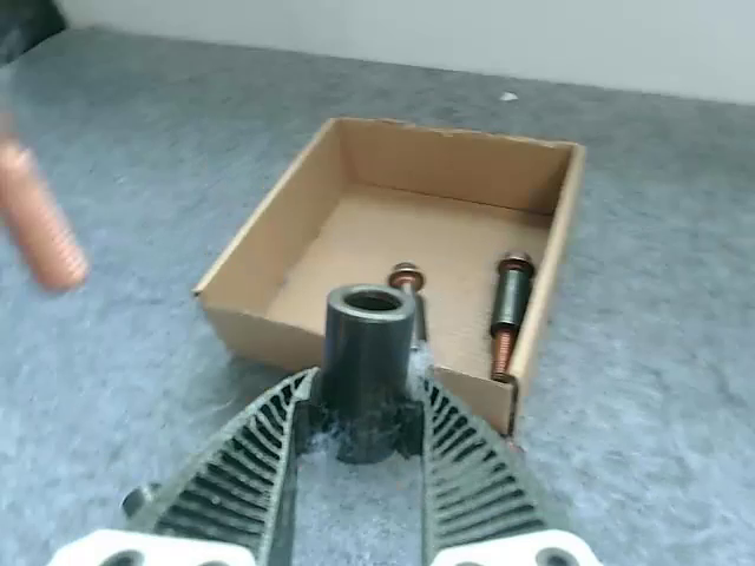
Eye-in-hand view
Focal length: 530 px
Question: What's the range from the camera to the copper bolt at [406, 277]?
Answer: 27.8 cm.

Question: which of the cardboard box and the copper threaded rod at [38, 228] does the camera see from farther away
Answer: The cardboard box.

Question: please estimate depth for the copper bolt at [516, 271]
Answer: 27.1 cm.

